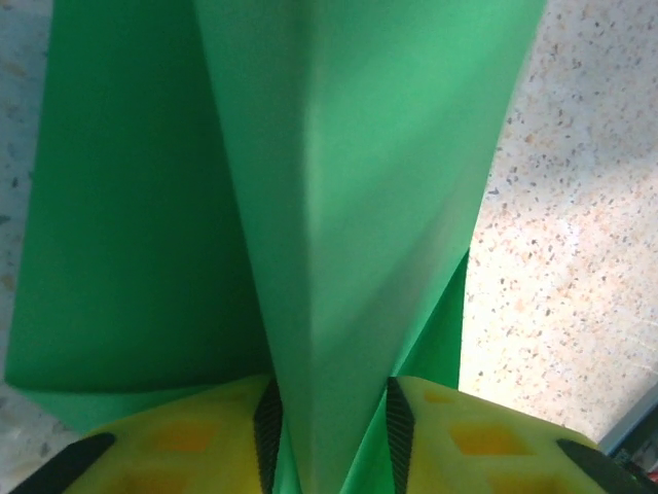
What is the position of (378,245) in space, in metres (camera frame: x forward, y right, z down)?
(0.093, 0.012, 0.000)

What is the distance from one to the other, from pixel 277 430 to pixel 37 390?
4.7cm

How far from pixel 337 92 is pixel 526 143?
0.291ft

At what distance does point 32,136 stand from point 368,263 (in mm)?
67

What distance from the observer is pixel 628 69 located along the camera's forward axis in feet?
0.518

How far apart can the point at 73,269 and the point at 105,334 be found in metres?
0.014

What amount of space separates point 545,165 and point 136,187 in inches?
5.37

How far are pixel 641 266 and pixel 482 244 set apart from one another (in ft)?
0.519

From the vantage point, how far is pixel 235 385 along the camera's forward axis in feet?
0.265

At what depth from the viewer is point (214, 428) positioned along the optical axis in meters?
0.067

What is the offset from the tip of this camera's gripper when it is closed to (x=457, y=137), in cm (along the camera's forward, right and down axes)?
(1.3, 3.3, -6.3)

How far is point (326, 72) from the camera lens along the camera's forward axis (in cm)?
7.2

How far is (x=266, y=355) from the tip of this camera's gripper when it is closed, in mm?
19

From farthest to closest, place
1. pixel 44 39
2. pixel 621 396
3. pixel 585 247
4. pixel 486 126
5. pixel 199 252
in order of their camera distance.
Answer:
pixel 621 396, pixel 585 247, pixel 486 126, pixel 199 252, pixel 44 39

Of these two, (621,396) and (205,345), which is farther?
(621,396)

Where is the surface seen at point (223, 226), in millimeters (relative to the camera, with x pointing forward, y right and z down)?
(83, -22, -4)

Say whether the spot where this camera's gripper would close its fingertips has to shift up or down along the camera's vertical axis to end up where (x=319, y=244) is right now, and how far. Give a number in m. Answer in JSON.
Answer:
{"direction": "up", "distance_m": 0.035}

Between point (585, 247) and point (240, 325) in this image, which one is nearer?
point (240, 325)

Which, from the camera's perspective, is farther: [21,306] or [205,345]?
[205,345]

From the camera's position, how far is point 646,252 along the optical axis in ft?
0.750

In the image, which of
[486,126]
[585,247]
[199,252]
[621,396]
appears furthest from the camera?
[621,396]

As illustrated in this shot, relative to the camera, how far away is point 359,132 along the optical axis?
0.262 ft

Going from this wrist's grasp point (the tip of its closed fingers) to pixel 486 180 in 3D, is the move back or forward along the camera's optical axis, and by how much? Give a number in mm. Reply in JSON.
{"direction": "forward", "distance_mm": 35}

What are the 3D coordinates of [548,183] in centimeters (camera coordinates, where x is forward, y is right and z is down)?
(14.9, 8.3, -2.4)

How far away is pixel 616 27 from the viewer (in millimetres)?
144

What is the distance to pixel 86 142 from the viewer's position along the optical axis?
0.066 m

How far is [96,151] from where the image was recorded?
6.7cm
